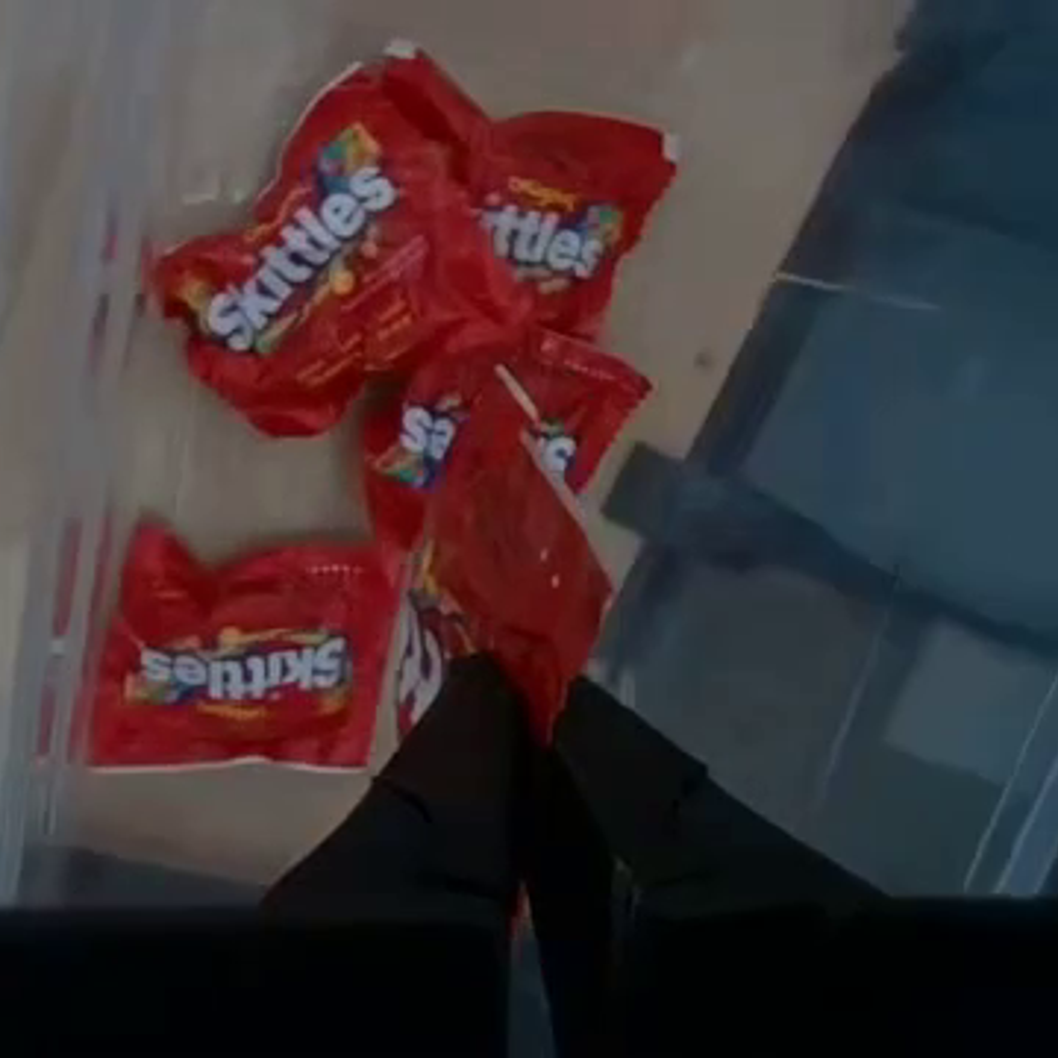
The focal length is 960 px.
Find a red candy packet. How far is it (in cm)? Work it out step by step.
Pixel: (245, 645)
Edge pixels: (226, 761), (248, 557)
Size in the image = sqrt((248 - 226)**2 + (761 - 557)**2) = 205 px
Real size ~ 6.0 cm
Distance from the camera = focal length * real size / size in the image = 960 * 6.0 / 205 = 28.1 cm
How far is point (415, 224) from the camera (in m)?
0.225
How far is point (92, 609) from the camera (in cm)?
26.3
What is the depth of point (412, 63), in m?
0.224
